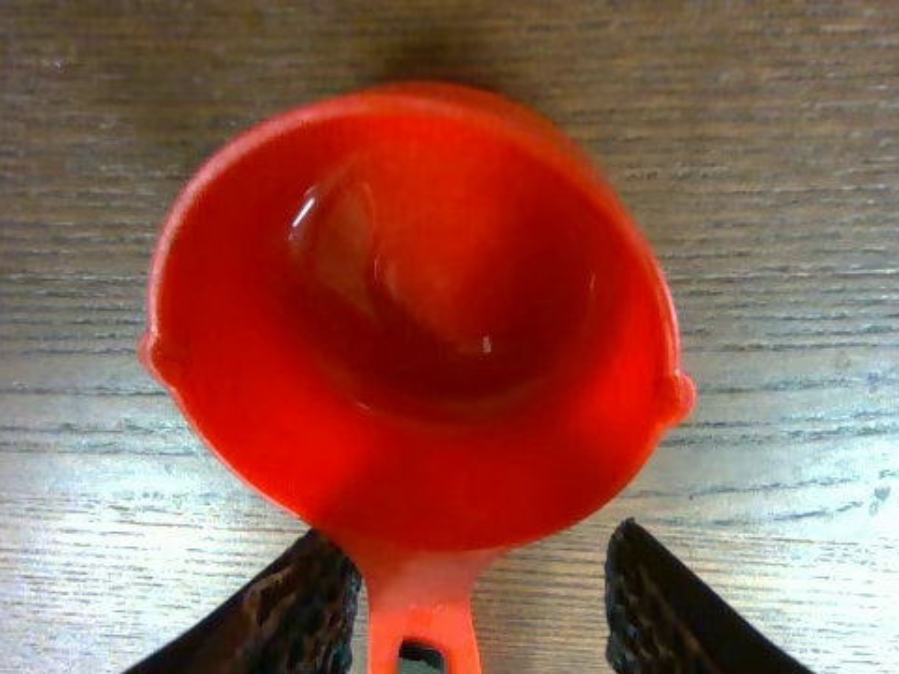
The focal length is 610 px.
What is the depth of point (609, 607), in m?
0.094
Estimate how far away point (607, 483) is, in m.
0.073
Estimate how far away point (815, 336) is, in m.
0.095
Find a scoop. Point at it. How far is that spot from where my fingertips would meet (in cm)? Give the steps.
Where the fingertips would meet: at (487, 553), depth ~ 9.5 cm
Scoop: at (411, 339), depth ~ 9.5 cm
Ahead = object depth - fingertip depth = 9.5 - 9.5 = 0.0 cm
Right of the fingertips ~ -1.2 cm
Down from the fingertips ~ -3.3 cm
Total distance = sqrt(ahead**2 + right**2 + down**2) = sqrt(0.0**2 + (-1.2)**2 + (-3.3)**2) = 3.5 cm
